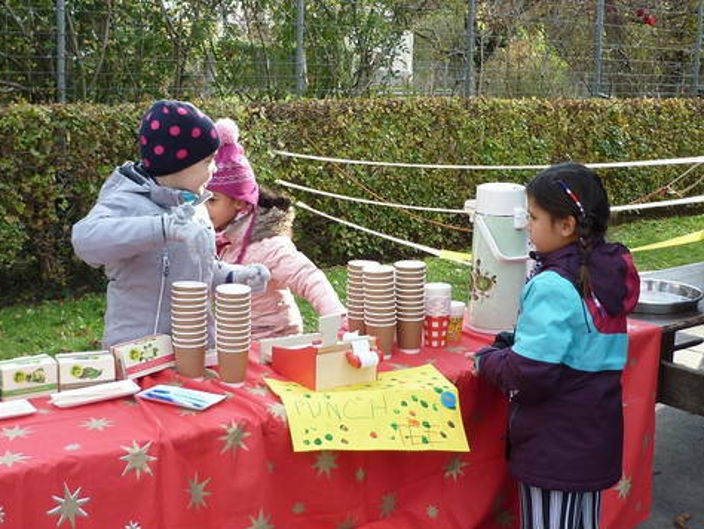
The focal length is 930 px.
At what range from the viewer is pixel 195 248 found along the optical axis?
278 centimetres

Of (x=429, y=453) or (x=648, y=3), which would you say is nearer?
(x=429, y=453)

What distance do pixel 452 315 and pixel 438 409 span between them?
0.50 metres

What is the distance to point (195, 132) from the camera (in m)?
2.72

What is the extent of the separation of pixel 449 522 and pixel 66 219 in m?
4.95

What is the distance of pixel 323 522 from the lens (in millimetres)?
2519

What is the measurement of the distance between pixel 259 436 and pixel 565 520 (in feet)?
3.22

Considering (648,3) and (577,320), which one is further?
(648,3)

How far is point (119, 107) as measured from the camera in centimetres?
696

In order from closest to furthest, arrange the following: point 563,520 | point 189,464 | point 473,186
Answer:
point 189,464, point 563,520, point 473,186

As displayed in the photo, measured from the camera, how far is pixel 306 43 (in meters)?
9.30

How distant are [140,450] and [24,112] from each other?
5.00 metres

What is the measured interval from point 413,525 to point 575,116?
9307 mm

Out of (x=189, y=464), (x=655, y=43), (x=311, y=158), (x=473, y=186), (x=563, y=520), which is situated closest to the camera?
(x=189, y=464)

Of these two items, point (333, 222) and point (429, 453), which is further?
point (333, 222)

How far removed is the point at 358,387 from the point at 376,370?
107 mm

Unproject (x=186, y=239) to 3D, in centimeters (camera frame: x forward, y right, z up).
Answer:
(259, -46, 7)

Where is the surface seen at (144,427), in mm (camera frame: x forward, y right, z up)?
(2210, -493, -387)

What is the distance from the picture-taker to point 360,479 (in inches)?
101

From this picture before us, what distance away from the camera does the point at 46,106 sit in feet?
22.0

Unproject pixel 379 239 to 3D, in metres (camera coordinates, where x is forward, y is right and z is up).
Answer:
(9.11, 0.27, 0.24)

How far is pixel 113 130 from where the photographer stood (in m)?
6.91

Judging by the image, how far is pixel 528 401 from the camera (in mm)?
2641
